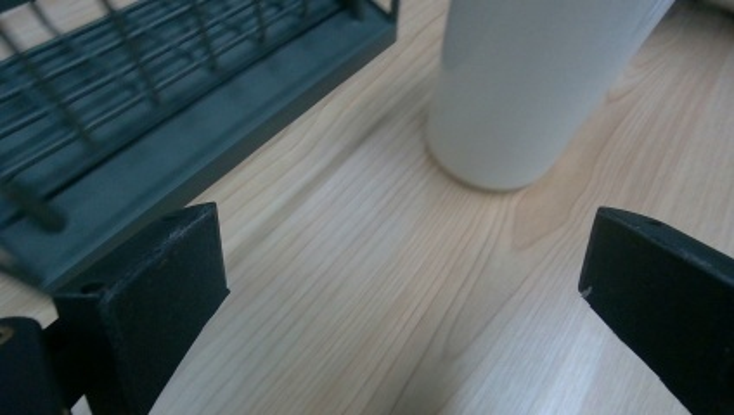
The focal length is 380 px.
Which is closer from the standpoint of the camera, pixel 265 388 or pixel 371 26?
pixel 265 388

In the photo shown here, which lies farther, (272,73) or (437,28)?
(437,28)

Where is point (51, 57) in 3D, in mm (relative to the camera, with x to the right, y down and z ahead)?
(-148, -71, 175)

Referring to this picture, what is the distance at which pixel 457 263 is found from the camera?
0.553 ft

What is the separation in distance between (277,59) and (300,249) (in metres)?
0.107

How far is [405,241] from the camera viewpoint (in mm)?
174

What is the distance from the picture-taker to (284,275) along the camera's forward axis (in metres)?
0.163

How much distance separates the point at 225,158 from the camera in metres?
0.180

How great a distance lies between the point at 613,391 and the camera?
0.142 metres

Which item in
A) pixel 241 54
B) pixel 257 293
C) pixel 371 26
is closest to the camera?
pixel 257 293

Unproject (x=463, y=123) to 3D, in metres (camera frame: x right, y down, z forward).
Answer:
(0.042, -0.037, 0.164)

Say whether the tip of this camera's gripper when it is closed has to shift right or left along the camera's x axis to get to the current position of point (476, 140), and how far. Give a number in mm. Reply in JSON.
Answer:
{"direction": "right", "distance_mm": 39}

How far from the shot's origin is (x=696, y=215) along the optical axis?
0.612 ft

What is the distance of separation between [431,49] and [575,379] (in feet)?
0.684

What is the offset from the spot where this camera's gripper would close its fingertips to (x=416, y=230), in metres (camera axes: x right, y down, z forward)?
(0.013, 0.003, 0.063)

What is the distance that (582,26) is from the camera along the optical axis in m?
0.114

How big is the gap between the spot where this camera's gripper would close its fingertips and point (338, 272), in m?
0.059

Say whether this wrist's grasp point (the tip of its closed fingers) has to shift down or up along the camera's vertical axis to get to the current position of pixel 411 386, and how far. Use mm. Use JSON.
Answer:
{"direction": "down", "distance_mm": 60}

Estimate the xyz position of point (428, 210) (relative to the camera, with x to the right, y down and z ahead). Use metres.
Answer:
(0.030, 0.001, 0.183)

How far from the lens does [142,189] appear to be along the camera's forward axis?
15.8 centimetres

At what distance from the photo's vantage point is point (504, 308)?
15.8cm

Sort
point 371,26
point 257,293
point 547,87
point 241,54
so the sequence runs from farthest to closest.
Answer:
1. point 371,26
2. point 241,54
3. point 257,293
4. point 547,87

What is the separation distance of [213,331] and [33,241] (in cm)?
7.6

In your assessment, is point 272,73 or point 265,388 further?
point 272,73

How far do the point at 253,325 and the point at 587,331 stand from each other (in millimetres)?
137

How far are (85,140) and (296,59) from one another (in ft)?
0.355
